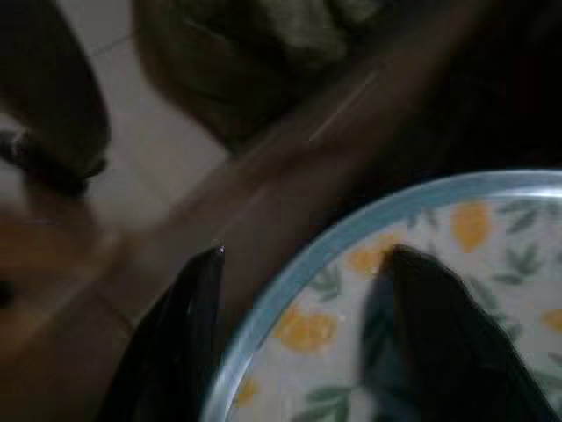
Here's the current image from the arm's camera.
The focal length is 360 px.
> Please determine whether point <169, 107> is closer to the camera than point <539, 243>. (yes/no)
No.
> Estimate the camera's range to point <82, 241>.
80.0 cm from the camera.
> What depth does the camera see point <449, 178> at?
It's roughly 12.5 cm from the lens.
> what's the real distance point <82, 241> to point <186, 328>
84.2 cm
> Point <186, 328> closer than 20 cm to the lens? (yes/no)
Yes.
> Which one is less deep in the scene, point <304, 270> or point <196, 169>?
That would be point <304, 270>.
